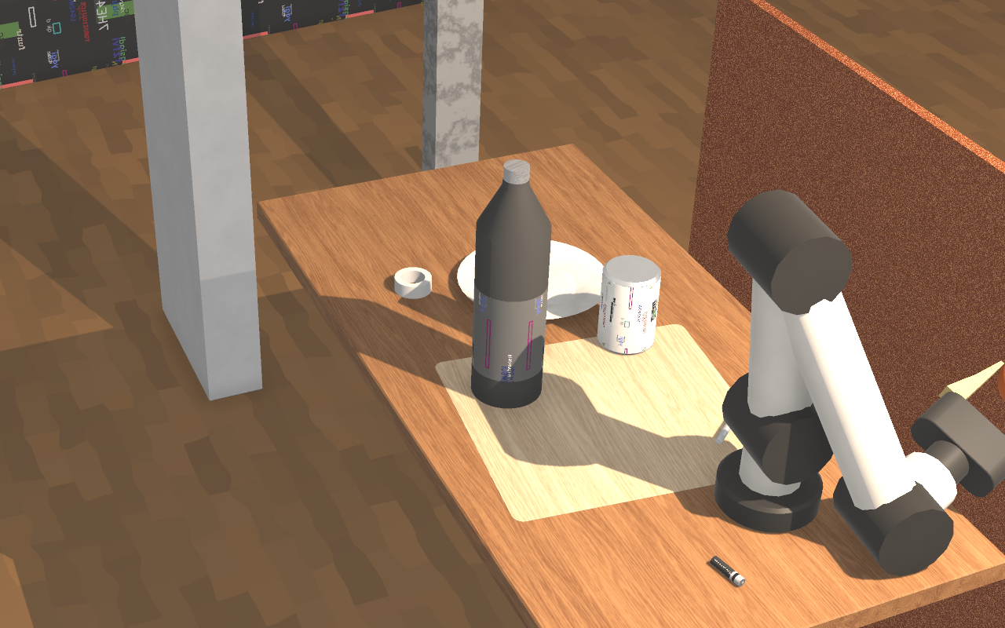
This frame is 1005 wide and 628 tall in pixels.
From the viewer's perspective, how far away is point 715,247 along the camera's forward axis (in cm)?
269.8

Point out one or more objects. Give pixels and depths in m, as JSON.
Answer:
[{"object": "can", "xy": [628, 304], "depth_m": 2.008}]

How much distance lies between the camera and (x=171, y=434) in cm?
307.7

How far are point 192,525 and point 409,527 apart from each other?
1.270 feet

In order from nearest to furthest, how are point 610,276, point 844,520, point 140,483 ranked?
1. point 844,520
2. point 610,276
3. point 140,483

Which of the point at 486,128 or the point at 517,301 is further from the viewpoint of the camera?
the point at 486,128

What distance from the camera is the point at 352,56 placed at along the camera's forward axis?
4554 mm

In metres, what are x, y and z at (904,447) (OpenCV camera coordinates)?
(0.583, 0.193, 2.320)

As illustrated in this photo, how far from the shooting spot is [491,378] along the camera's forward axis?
1930 mm

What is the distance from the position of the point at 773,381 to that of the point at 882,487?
0.160m

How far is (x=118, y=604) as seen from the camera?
2.687 meters

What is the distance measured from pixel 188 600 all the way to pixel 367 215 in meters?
0.804

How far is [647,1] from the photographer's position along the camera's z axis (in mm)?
4970

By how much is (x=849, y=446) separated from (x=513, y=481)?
1.275ft

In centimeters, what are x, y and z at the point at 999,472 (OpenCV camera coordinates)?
(55.0, 17.6, 176.9)

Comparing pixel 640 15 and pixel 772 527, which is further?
pixel 640 15

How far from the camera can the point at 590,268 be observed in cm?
220.3

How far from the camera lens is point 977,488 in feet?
5.861
